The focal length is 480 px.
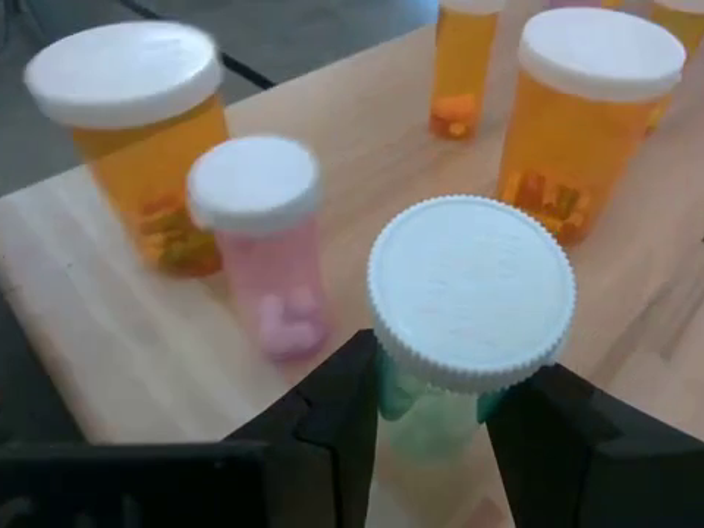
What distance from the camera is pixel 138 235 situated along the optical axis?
0.15m

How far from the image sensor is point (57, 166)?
178.8 centimetres

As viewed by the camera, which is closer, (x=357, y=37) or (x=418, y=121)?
(x=418, y=121)

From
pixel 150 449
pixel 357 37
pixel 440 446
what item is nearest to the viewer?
pixel 150 449

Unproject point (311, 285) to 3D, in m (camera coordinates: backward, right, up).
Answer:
(-0.123, -0.010, -0.006)

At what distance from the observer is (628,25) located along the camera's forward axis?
0.437 ft

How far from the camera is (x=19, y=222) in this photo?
0.582 ft

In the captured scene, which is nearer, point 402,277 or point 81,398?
point 402,277

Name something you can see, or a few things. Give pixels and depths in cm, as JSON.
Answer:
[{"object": "white cap", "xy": [470, 295], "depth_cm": 7.1}]

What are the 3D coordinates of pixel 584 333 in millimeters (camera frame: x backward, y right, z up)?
(-142, 72, -22)

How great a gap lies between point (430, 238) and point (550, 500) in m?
0.04

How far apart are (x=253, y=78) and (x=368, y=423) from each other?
7.537ft

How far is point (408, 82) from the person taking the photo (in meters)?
0.24

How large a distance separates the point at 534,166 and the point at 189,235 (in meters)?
0.11

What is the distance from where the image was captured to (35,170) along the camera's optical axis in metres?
1.78

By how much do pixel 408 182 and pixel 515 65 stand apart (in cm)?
12.1

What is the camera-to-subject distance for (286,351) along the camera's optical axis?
136 mm

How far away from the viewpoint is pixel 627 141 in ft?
0.44
